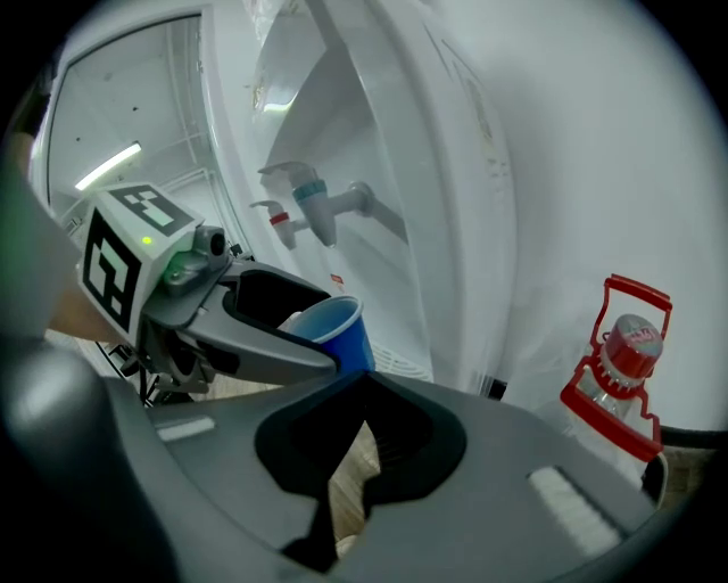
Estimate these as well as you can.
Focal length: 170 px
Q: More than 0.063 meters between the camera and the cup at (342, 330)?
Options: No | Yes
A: Yes
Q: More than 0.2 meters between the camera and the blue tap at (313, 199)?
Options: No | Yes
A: No
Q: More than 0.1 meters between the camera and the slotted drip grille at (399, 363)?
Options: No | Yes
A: Yes
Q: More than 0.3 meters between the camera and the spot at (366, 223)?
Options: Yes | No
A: No
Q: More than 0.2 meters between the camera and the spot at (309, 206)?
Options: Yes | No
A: No
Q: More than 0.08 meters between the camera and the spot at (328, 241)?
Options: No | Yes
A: Yes
